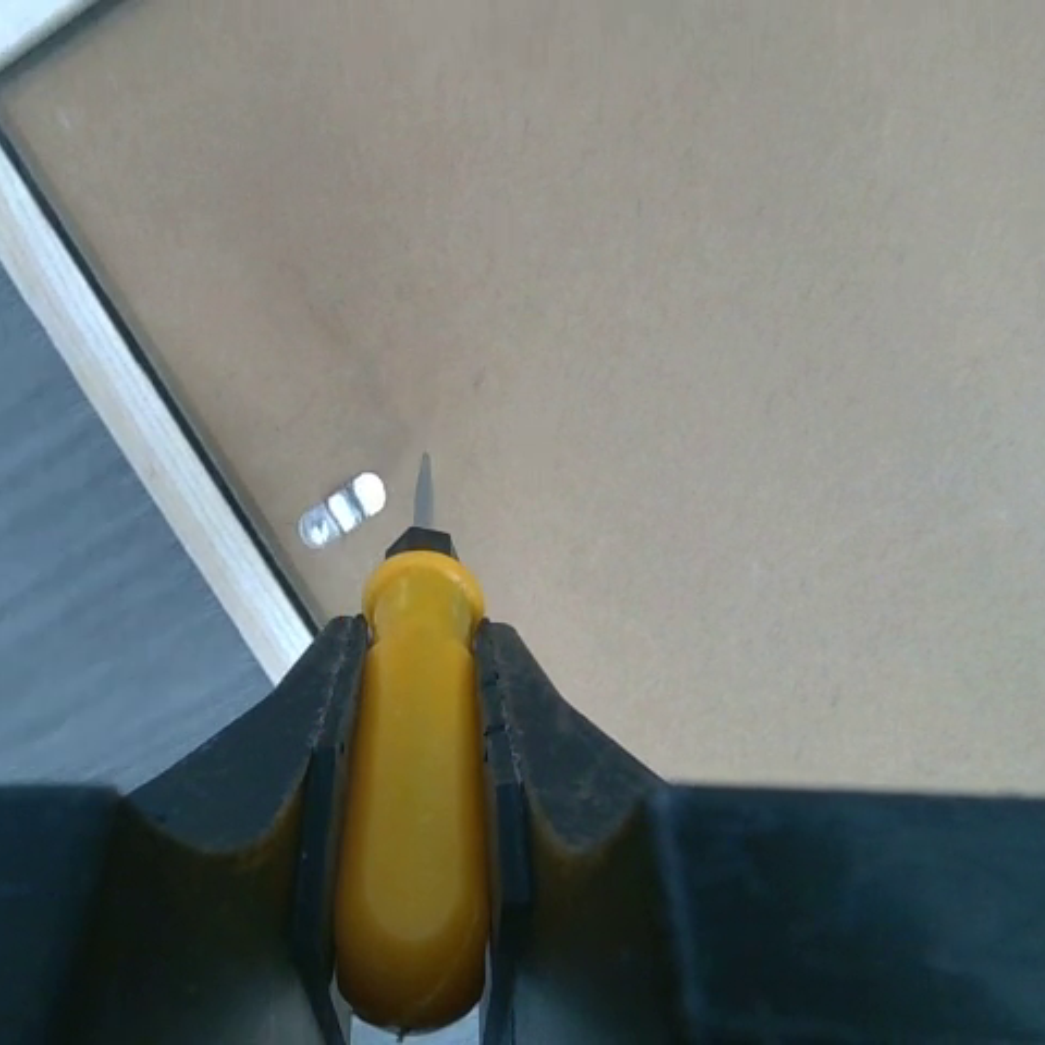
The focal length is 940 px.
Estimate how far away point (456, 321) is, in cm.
21.5
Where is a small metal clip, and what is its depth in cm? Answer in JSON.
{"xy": [351, 506], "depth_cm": 22.6}
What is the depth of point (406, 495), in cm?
22.5
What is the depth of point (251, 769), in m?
0.086
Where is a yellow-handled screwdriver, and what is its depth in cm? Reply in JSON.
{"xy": [427, 665], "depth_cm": 11.8}
